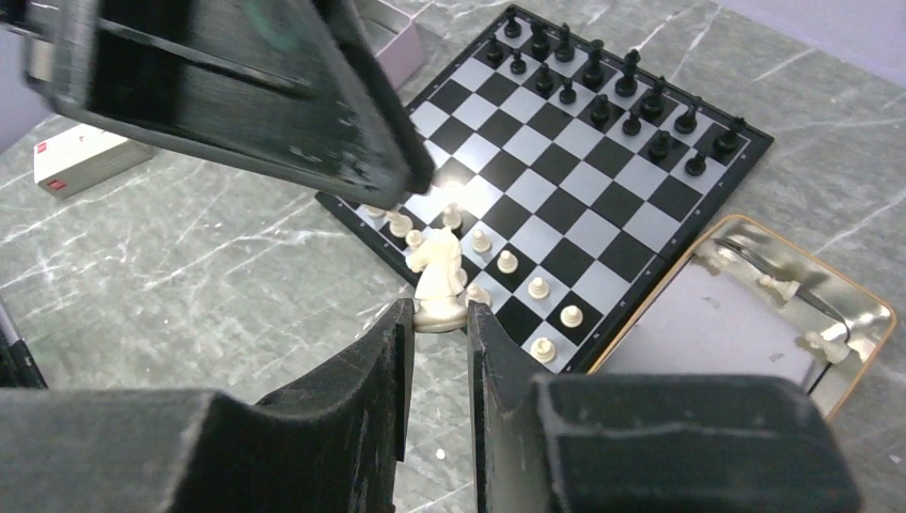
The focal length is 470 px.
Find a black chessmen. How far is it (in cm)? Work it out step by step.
Pixel: (627, 86)
Edges: (622, 97), (637, 52)
Size in pixels = √((637 - 622)² + (97 - 52)²) = 47 px
Real size ≈ 4.1 cm
Depth = focal length · real size / size in pixels = 470 · 4.1 / 47 = 41.0 cm
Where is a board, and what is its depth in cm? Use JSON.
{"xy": [593, 208], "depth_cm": 37.9}
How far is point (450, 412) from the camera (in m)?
0.356
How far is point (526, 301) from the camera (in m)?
0.360
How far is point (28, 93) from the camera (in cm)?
55.1
